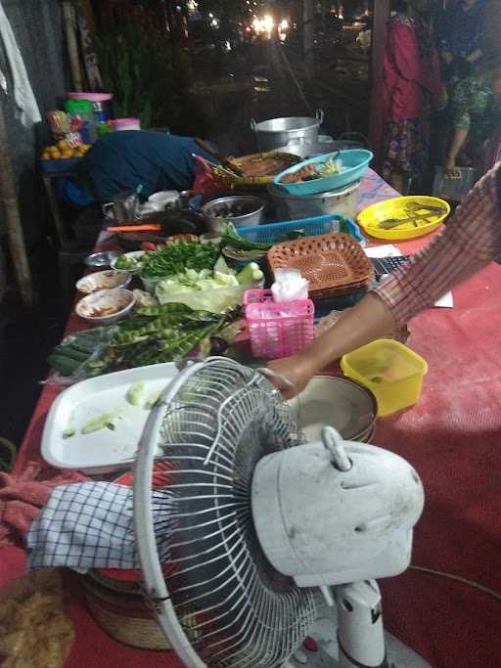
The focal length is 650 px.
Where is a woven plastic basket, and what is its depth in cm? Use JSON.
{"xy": [301, 227], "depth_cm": 159.9}
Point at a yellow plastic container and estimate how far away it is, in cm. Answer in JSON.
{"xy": [401, 213], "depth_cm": 177.6}
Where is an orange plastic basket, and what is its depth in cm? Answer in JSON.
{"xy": [326, 262], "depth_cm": 142.0}
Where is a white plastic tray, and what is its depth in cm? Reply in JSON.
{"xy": [93, 406], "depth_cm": 118.3}
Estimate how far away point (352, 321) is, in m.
1.141
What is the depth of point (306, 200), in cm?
162.5
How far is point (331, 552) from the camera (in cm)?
70.5
